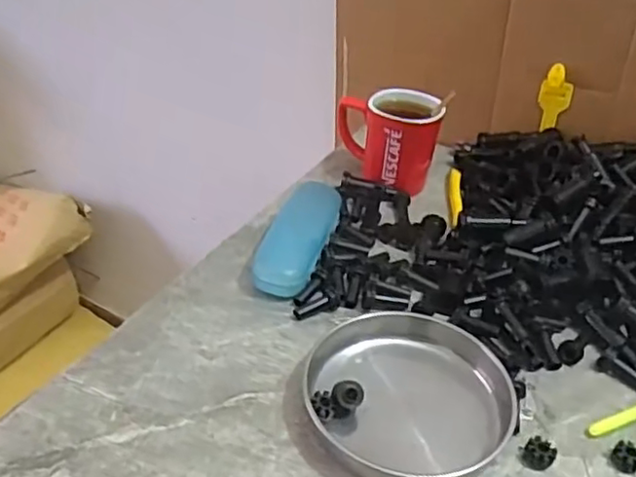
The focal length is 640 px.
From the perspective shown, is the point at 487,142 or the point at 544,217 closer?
the point at 544,217

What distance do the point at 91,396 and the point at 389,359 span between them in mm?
212

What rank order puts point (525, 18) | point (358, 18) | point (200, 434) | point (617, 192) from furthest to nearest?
1. point (358, 18)
2. point (525, 18)
3. point (617, 192)
4. point (200, 434)

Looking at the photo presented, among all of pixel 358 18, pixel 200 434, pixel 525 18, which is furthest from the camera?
pixel 358 18

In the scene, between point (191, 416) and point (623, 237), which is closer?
point (191, 416)

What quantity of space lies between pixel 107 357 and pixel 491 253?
1.108 ft

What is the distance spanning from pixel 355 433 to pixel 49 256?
34.78 inches

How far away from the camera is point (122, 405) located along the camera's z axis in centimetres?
44.2

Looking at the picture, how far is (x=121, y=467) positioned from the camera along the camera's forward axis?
400 millimetres

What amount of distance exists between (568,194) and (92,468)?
1.493 feet

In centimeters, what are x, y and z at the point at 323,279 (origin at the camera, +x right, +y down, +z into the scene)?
(0.5, 3.5, 55.2)

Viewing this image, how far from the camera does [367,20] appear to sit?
0.788 m

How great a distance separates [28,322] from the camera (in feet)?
3.955

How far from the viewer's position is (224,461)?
0.413 meters

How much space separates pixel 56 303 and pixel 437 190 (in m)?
0.884

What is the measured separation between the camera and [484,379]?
1.490ft

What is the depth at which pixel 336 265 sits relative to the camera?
56.3 centimetres

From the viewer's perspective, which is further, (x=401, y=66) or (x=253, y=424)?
(x=401, y=66)

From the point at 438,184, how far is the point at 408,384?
12.53 inches

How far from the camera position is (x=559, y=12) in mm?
663

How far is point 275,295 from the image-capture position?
0.538 m

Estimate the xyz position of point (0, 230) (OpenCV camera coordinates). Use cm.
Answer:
(-60.5, -1.6, 120.6)

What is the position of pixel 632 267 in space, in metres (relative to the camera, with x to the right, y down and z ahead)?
(0.270, 0.025, 0.562)
